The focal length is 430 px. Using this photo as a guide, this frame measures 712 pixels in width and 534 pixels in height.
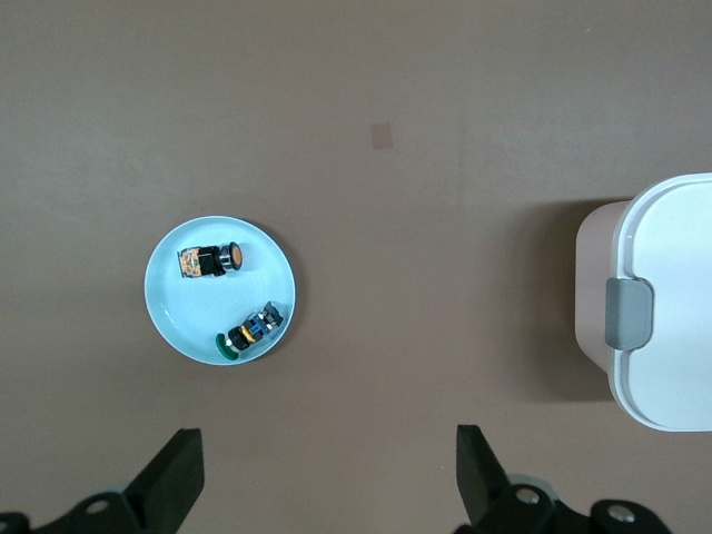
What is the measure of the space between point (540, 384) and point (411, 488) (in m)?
0.22

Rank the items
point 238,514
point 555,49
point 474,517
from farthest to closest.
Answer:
1. point 238,514
2. point 555,49
3. point 474,517

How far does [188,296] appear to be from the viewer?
0.54 metres

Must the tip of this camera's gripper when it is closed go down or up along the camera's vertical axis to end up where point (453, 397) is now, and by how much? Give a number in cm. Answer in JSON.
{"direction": "down", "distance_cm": 10.1}

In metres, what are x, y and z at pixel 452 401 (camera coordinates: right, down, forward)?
(0.120, 0.168, 0.559)

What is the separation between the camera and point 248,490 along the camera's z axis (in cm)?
58.2

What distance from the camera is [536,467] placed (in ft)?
1.87

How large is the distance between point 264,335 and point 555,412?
38.7cm

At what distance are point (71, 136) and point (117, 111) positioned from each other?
0.213 feet

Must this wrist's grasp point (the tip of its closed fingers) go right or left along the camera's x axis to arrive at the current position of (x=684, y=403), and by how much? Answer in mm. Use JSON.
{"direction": "right", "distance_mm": 308}

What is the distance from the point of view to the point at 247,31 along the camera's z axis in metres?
0.50

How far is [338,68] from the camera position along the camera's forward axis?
0.50 meters

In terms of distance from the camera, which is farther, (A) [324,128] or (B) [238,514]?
(B) [238,514]

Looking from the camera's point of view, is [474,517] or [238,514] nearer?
[474,517]

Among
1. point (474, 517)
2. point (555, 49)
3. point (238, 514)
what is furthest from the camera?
point (238, 514)

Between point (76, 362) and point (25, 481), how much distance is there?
190 millimetres

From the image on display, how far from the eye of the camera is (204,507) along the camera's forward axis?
587 millimetres

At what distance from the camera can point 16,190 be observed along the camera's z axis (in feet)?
1.74

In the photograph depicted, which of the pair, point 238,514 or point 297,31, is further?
point 238,514

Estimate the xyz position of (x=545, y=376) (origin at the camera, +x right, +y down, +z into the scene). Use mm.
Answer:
(239, 135, 551)

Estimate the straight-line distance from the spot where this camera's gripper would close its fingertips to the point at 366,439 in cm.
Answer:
43.5

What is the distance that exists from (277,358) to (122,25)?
1.442 ft

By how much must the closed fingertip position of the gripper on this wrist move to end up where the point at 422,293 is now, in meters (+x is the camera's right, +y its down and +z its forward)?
(0.089, -0.036, 0.375)

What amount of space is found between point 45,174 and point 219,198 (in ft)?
0.72

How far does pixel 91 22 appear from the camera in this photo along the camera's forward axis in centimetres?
50.0

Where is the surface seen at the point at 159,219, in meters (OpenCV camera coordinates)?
(-0.248, -0.065, 0.532)

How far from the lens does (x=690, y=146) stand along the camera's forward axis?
19.98 inches
